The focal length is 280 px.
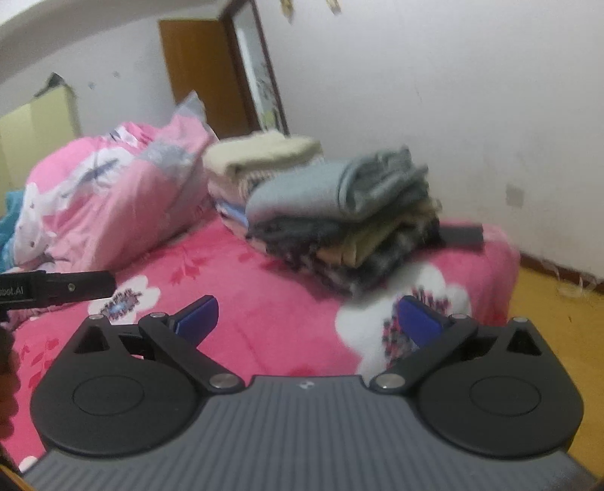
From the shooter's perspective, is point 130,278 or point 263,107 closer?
point 130,278

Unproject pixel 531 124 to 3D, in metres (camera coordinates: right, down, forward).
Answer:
(0.822, -0.397, 0.737)

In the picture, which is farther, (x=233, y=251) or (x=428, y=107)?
(x=428, y=107)

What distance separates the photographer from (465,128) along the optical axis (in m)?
0.99

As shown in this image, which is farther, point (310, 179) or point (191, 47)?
point (191, 47)

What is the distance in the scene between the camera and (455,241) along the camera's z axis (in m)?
0.45

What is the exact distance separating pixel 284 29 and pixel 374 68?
2.735ft

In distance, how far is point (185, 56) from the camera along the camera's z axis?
2014 mm

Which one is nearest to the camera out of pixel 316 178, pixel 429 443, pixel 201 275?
pixel 429 443

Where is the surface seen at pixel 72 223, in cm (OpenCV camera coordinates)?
(-74.4, -3.1, 67.2)

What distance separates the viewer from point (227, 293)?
0.50 meters

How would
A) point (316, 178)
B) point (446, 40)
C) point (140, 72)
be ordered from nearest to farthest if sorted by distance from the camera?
point (316, 178)
point (446, 40)
point (140, 72)

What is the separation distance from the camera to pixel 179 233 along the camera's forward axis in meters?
0.84

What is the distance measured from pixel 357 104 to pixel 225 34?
190.0cm

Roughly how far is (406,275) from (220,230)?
562 mm

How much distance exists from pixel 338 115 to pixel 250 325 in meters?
1.49

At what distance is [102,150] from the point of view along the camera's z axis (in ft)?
2.48

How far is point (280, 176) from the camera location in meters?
0.49

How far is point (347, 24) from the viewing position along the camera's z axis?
1184mm

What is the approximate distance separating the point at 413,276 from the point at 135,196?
26.33 inches

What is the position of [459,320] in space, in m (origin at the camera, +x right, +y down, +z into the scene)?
(0.051, 0.030, 0.083)

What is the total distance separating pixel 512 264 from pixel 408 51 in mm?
1045

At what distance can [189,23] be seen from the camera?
6.339 ft
